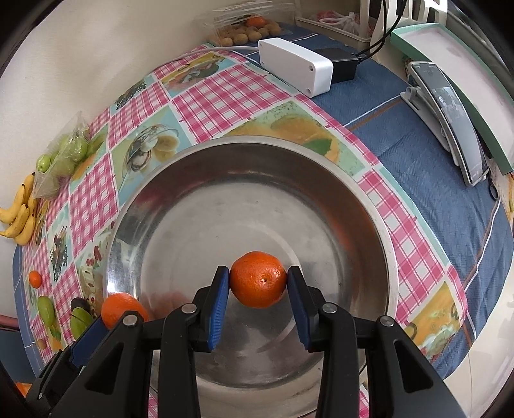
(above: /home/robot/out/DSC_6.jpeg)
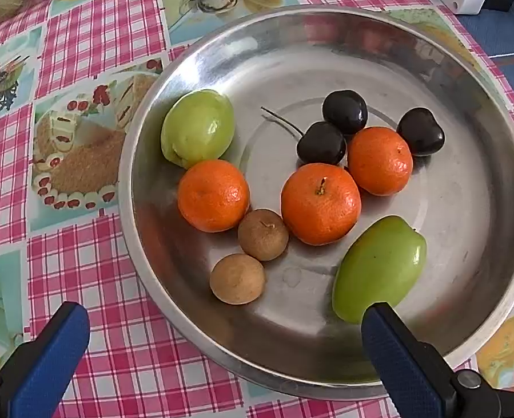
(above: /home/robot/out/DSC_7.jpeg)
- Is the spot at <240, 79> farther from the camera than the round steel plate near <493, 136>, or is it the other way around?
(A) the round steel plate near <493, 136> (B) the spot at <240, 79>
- B
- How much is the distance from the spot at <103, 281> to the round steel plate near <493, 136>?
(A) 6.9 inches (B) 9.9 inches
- B
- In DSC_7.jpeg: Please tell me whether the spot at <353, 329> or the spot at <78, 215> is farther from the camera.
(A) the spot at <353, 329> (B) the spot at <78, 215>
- B
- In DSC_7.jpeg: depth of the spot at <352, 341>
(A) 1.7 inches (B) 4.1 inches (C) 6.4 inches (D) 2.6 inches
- C
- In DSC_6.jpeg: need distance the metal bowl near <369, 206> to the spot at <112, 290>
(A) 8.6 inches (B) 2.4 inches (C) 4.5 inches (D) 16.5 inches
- A
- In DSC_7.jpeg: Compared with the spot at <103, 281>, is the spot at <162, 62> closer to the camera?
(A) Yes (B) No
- B
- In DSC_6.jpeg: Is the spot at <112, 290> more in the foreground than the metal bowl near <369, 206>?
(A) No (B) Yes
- A
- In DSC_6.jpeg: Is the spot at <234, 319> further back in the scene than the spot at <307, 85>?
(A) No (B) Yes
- A
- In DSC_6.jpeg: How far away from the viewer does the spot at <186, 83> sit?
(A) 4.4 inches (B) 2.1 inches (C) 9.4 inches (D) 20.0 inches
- C
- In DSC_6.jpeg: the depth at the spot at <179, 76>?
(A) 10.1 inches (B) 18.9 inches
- A
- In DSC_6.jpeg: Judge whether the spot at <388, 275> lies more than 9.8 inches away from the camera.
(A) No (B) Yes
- A
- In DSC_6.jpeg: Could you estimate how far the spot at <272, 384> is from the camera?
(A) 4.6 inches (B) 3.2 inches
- A
